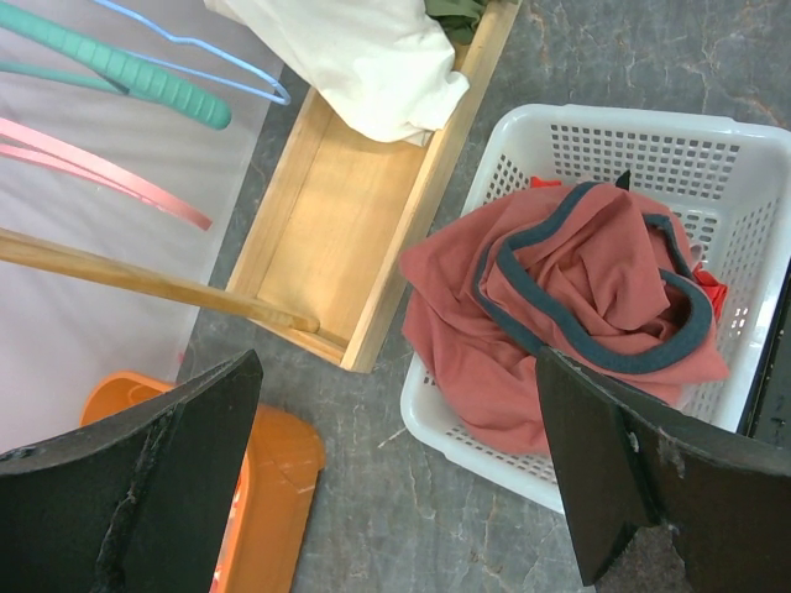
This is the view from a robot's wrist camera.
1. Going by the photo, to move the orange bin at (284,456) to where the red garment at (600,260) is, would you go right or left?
Right.
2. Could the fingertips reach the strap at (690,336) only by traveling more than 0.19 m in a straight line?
Yes.
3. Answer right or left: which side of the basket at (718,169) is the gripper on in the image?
Left.
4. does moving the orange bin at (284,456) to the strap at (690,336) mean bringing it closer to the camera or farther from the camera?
Closer.
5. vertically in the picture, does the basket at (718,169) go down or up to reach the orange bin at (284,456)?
Down.
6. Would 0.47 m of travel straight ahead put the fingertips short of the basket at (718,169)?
No.
